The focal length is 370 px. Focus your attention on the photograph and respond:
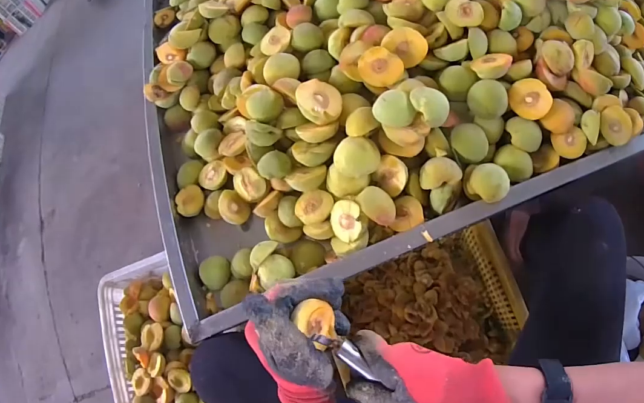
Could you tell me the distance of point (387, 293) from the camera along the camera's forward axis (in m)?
0.779

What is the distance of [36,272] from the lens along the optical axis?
1.193 meters

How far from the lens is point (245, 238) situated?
0.592 meters

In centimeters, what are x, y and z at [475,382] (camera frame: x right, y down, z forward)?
(11.7, 13.7, 24.3)

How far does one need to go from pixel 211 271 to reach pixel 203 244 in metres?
0.064

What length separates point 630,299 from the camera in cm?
46.6

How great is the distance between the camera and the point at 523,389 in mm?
225

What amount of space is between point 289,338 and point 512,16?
53.2 centimetres

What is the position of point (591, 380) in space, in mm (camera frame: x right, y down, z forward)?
(224, 140, 223)

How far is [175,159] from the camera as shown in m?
0.677

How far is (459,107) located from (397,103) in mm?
109

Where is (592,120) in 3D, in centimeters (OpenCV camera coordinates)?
(38.4, -14.0, 43.2)

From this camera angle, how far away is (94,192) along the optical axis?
1.208 m

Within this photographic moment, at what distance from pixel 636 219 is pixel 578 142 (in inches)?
30.63

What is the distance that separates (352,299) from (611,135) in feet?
2.047

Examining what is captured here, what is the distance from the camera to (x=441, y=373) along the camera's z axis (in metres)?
0.258

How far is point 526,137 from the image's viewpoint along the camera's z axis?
471 millimetres
